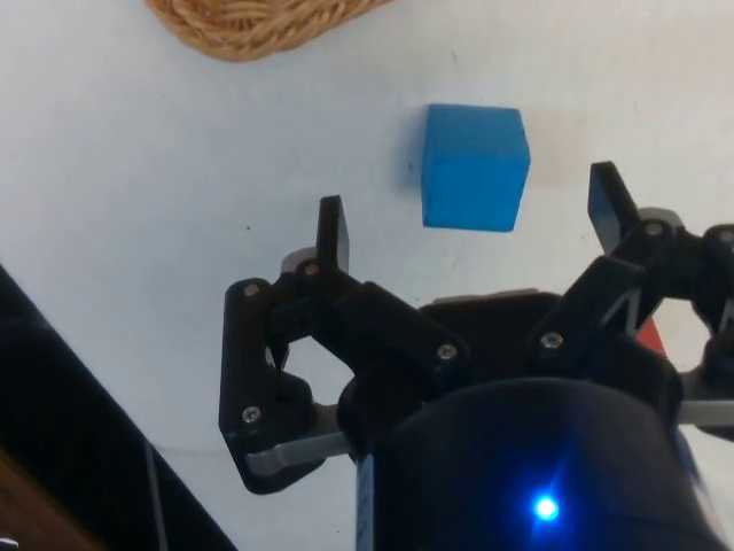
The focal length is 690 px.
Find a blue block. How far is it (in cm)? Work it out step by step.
Location: (477, 165)
Edge pixels: (471, 229), (479, 107)
Apparent size = sqrt((479 - 471)**2 + (229 - 107)**2) = 122 px
True size ~ 6.6 cm
Distance = focal length * true size / apparent size = 690 * 6.6 / 122 = 37.3 cm
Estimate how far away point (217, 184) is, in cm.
42.4
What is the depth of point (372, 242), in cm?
45.4
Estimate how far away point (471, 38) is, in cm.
35.7
